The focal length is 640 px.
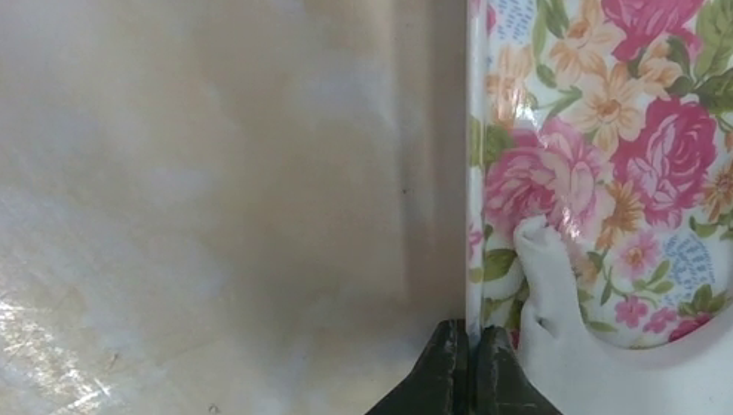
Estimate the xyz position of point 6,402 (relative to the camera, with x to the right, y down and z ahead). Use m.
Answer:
(-0.065, 0.036, 0.126)

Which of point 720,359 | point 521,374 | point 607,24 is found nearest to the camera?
point 521,374

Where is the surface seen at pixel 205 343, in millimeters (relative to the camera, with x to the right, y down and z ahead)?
(-32, 27, 133)

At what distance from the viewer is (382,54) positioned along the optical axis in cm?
12.4

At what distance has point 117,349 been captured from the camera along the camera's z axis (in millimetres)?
129

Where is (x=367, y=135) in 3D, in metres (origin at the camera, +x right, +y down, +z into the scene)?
(0.001, -0.014, 0.128)

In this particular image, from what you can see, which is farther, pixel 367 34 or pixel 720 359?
pixel 720 359

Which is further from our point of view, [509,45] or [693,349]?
[693,349]

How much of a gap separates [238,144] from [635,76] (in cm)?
8.2

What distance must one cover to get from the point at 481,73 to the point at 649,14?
4.0cm

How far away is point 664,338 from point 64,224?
0.14m

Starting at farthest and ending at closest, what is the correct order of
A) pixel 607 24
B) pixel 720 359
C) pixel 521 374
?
1. pixel 720 359
2. pixel 607 24
3. pixel 521 374

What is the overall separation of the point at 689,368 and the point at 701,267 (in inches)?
1.07

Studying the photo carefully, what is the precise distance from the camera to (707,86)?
137 millimetres

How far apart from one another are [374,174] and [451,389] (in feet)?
0.16

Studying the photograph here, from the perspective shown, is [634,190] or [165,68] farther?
[634,190]

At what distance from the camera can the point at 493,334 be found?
5.08 inches

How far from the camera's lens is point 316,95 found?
4.85 inches

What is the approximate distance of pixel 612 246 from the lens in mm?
144

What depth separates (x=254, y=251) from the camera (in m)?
0.13

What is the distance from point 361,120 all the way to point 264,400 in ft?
0.21

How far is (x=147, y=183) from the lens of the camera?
0.12 meters

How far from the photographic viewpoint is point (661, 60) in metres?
0.13
